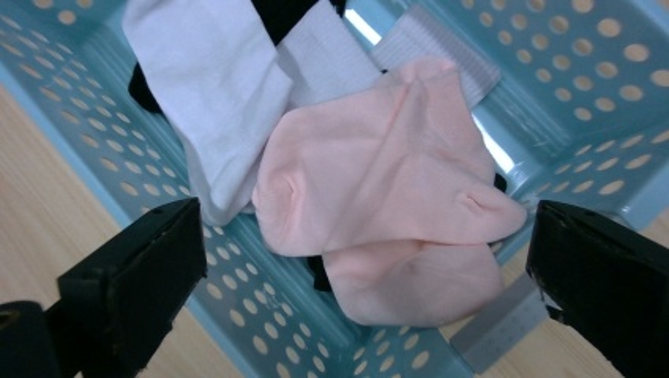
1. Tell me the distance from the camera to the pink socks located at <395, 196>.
~17.8 centimeters
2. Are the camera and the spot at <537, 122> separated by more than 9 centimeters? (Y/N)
Y
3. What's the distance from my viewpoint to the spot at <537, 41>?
~17.5 centimeters
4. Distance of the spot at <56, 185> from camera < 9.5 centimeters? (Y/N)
N
